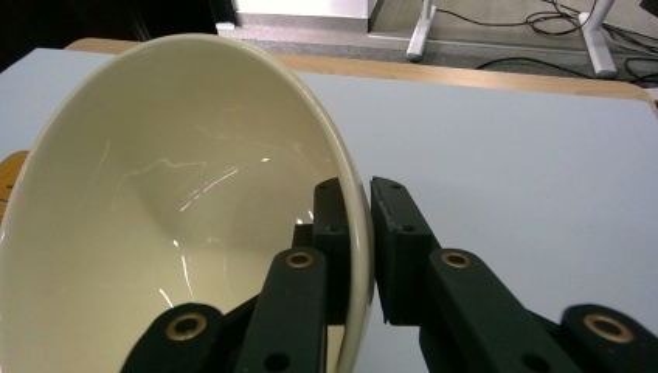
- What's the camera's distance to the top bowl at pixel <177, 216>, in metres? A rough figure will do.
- 0.18 m
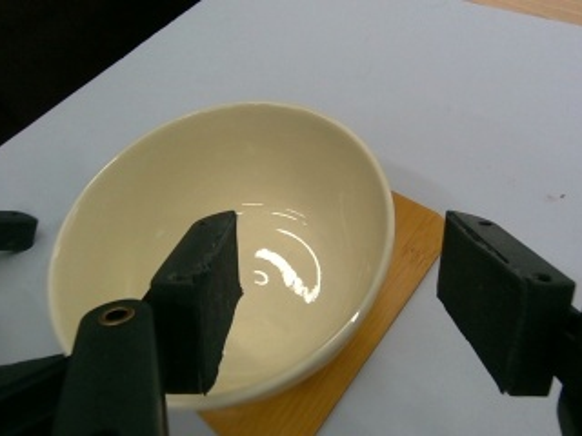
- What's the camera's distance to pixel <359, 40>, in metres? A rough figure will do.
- 0.30 m
